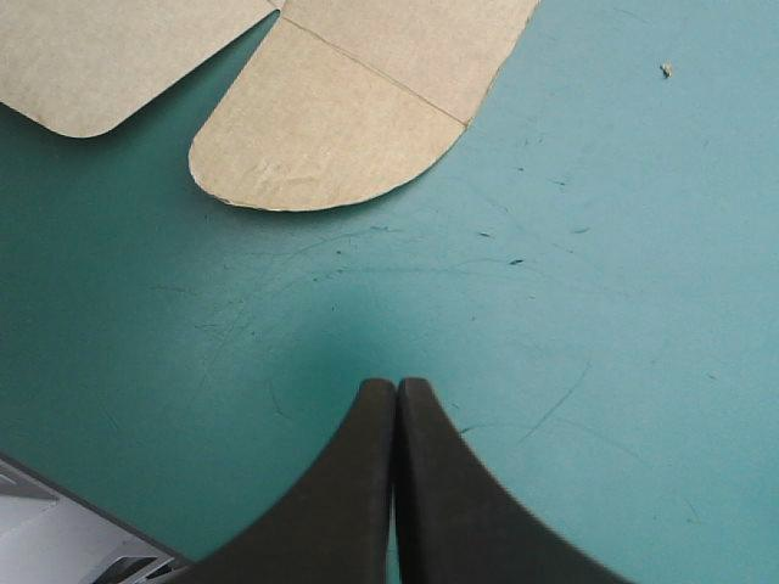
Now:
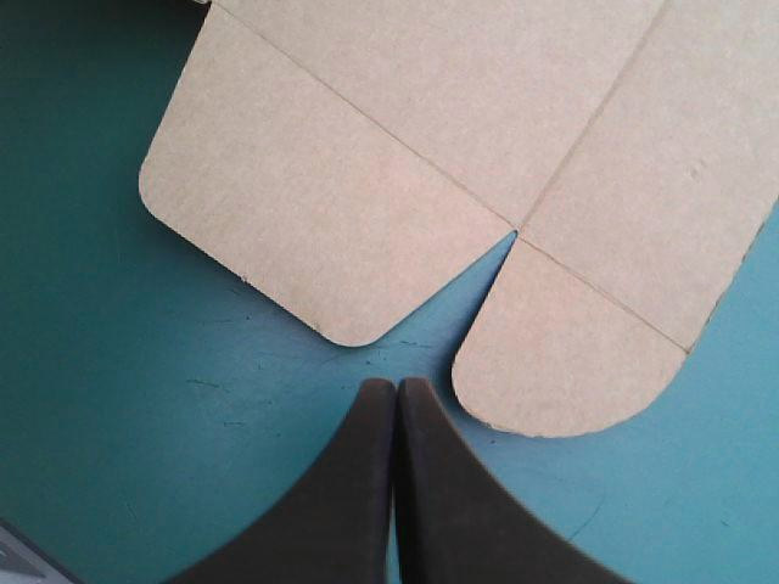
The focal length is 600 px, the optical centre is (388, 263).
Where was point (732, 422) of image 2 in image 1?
[718, 276]
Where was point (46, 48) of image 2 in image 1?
out of view
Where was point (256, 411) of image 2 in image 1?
[227, 312]
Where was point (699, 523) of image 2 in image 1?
[686, 378]
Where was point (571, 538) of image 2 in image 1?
[558, 404]
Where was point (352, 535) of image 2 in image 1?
on the gripper
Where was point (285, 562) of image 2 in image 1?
on the gripper
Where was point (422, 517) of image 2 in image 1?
on the gripper
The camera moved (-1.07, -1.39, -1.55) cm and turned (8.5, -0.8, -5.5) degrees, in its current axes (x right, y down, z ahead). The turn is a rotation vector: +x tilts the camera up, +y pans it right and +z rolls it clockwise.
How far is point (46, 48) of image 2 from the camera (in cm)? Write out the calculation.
In image 1: out of view, so can't triangulate
Estimated depth ≈ 29.8 cm
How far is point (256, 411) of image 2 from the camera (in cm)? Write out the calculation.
In image 1: (227, 312)
Lens distortion: small
With the camera's turn undone = (227, 312) rotated by (-8.5, 0.8, 5.5) degrees = (224, 387)
Parallax in x = 224 - 256 = -32 px
Pixels from centre = 224 - 388 = -164 px
Depth = (focal length × move right - pixels from centre × move ahead) / parallax = (600 × (-1.07) - (-164) × (-1.55)) / (-32) = (-642 - 254.2) / (-32) = -896.2 / (-32) = 28.0 cm
